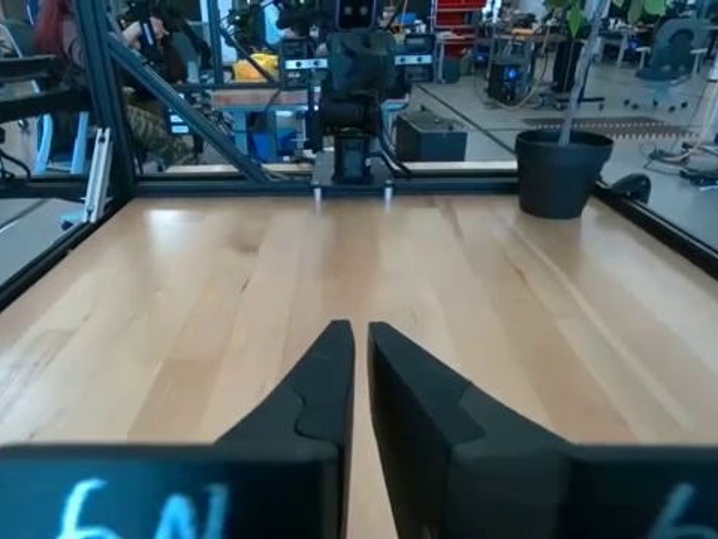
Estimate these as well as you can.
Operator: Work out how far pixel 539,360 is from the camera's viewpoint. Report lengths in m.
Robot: It's roughly 0.405 meters from the lens.
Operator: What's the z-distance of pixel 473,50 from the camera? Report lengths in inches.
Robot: Its depth is about 159.2 inches.
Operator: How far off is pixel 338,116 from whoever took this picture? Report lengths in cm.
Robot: Approximately 68.0 centimeters.
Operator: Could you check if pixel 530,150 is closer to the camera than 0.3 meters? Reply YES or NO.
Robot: NO
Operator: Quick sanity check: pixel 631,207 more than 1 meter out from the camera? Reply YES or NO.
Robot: NO
